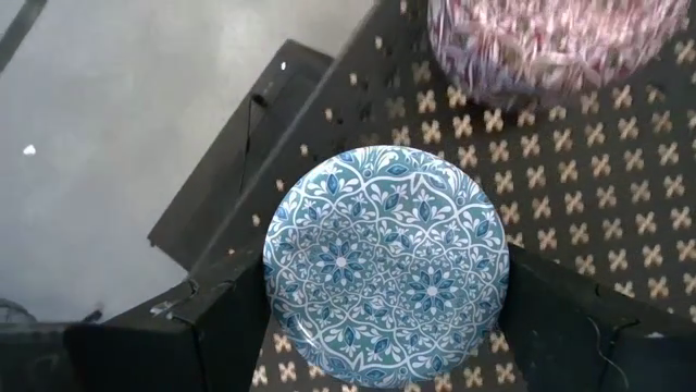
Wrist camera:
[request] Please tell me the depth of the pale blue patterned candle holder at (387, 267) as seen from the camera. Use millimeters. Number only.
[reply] 84
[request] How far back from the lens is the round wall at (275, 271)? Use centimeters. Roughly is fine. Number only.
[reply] 9
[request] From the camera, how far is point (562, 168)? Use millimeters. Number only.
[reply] 233
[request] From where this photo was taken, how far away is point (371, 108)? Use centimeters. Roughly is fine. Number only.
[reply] 24
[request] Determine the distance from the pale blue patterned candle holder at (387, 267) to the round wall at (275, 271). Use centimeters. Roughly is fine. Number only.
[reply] 3
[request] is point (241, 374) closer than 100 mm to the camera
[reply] Yes
